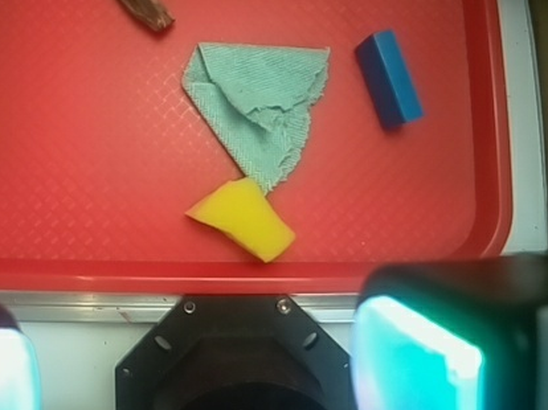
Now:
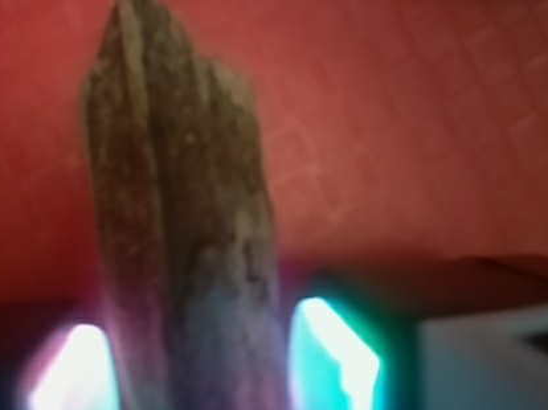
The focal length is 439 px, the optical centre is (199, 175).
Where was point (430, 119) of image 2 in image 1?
out of view
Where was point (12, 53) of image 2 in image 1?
out of view
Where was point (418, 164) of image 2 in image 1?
out of view
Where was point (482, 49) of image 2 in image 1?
out of view
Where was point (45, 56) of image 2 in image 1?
out of view
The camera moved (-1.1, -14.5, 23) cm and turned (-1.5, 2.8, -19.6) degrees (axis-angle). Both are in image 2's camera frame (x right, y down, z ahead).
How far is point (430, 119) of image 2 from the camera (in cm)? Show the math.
Match in image 1: out of view, so can't triangulate
Estimated depth ≈ 6.9 cm
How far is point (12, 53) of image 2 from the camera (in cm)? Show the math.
Match in image 1: out of view, so can't triangulate
Estimated depth ≈ 6.4 cm
